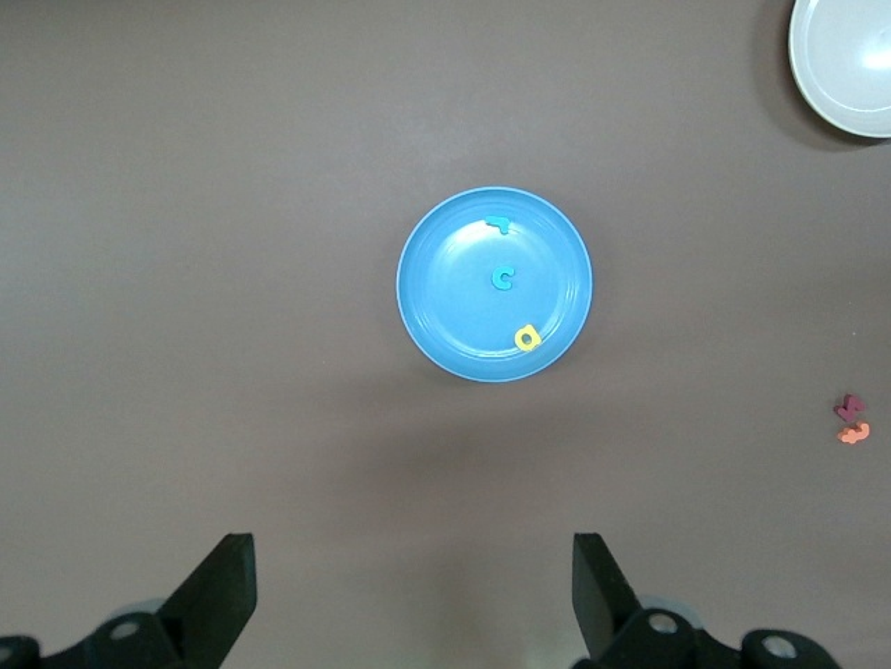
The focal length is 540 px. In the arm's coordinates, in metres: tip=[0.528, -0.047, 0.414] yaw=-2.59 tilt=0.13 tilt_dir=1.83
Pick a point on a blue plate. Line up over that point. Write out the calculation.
Blue plate: at (443, 296)
Spot straight below the gripper: (454, 317)
Offset right in the picture ≈ -0.011 m
Offset up in the picture ≈ 0.023 m
Picture right, in the arm's axes = (cos(yaw), sin(yaw)) = (cos(-2.59), sin(-2.59)) = (-0.852, -0.524)
Picture up, in the arm's axes = (-sin(yaw), cos(yaw)) = (0.524, -0.852)
Move = offset right × picture right + offset up × picture up = -0.011 × (-0.852, -0.524) + 0.023 × (0.524, -0.852) = (0.021, -0.014) m
Goal = tip + move = (0.528, -0.047) + (0.021, -0.014) = (0.549, -0.061) m
Length of the move = √(0.021² + (-0.014)²) = 0.025 m
Lined up before moving (within 0.02 m)? 0.025 ≥ 0.02, so no
